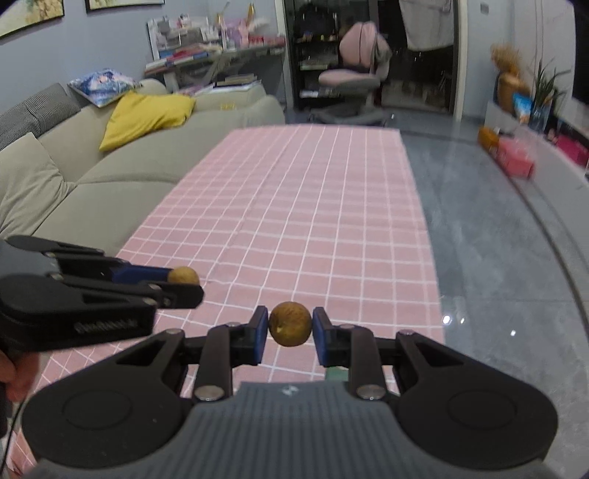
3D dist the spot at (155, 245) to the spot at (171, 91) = 66.2 inches.
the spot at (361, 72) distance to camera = 77.1 inches.
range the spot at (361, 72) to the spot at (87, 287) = 98.0 inches.
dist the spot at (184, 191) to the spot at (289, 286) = 16.4 inches.
